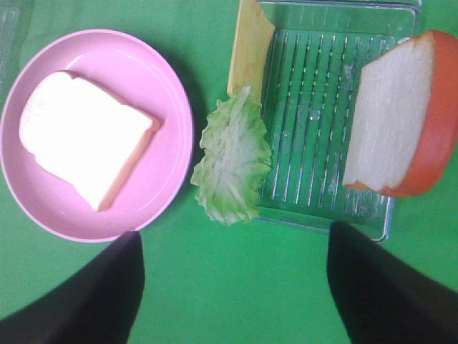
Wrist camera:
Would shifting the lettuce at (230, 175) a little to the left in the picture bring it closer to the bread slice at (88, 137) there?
yes
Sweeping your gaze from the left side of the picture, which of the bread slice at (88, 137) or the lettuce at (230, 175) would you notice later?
the lettuce
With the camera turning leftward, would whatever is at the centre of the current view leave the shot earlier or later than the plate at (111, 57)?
earlier
